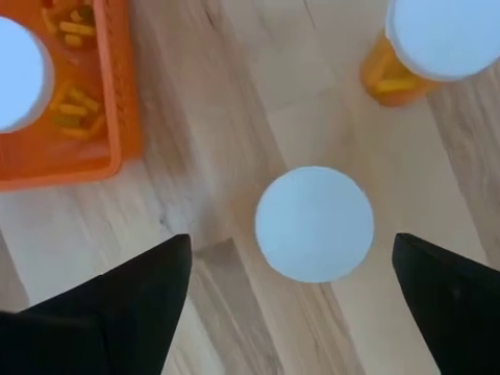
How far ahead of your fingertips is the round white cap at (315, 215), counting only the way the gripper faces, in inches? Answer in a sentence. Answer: The approach-axis offset between the TCP and the round white cap at (315, 215) is 0.8 inches.
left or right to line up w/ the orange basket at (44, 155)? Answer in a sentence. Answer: Aligning the TCP with the orange basket at (44, 155) requires a shift to the left.
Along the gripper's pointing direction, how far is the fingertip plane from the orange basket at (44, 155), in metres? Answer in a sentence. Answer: The forward distance from the fingertips along the approach axis to the orange basket at (44, 155) is 0.096 metres.
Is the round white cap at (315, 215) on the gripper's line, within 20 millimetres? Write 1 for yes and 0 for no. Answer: 1
